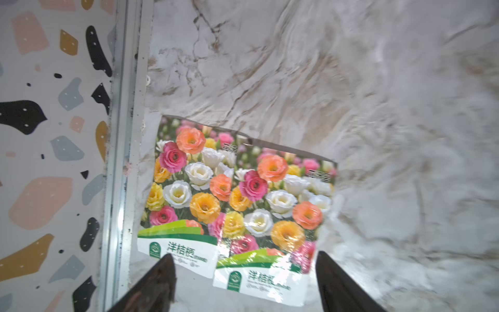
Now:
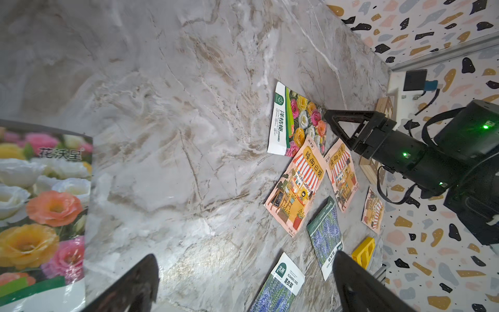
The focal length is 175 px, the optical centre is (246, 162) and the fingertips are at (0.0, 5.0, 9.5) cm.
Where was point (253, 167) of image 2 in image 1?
out of view
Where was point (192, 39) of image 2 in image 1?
[458, 53]
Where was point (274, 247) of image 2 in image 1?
out of view
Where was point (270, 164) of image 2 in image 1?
out of view
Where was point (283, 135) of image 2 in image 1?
out of view
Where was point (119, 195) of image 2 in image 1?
[346, 216]
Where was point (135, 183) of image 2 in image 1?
[360, 208]
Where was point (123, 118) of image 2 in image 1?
[364, 148]
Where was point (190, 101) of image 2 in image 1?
[437, 129]
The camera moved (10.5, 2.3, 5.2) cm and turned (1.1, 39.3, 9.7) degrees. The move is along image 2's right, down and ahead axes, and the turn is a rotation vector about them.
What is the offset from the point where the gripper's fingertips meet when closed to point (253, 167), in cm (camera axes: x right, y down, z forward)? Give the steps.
Same point in image 1: out of view, so can't triangulate
Depth ≈ 29.0 cm
Right of the camera = (x - centre x) * depth / focal length = (253 - 246) * 29.0 / 175 = 1.2 cm
Down from the camera = (y - centre y) * depth / focal length = (167 - 162) * 29.0 / 175 = 0.8 cm
Offset = (right, down, depth) - fingertips = (1.2, 0.8, 29.0) - (0.0, 5.0, 9.5) = (1.2, -4.2, 19.5) cm
If I closed now, would that point be between the fingertips? no
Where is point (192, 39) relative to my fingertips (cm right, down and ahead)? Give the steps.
Same point in image 1: (458, 53)
Lens distortion: small
Without the rotation = (458, 53) rotated by (-1.1, -39.3, -9.7) degrees = (268, 79)
Shift in x = 268 - 192 = 76 px
Pixels from centre = 268 - 246 = 22 px
Depth = (focal length * move right - pixels from centre * move ahead) / shift = (175 * 10.5 - 22 * 5.2) / 76 = (1837.5 - 114.4) / 76 = 1723.1 / 76 = 22.7 cm
Right of the camera ≈ -7.0 cm
Down from the camera ≈ -15.0 cm
Offset = (right, down, depth) - fingertips = (-7.0, -15.0, 22.7) - (0.0, 5.0, 9.5) = (-7.0, -20.0, 13.2) cm
If I closed now, would that point be between the fingertips? no
